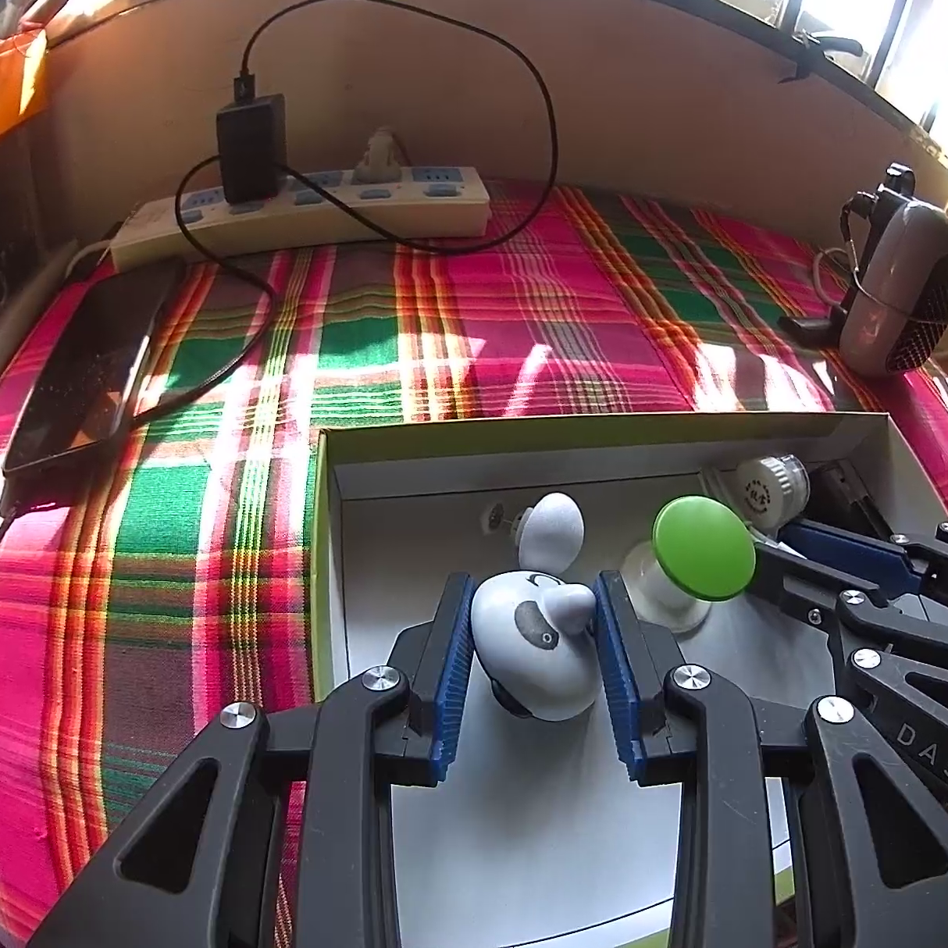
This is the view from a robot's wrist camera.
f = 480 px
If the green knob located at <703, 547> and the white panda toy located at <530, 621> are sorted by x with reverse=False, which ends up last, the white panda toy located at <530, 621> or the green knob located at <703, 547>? the green knob
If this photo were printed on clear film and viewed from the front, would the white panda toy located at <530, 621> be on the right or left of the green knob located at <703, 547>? left
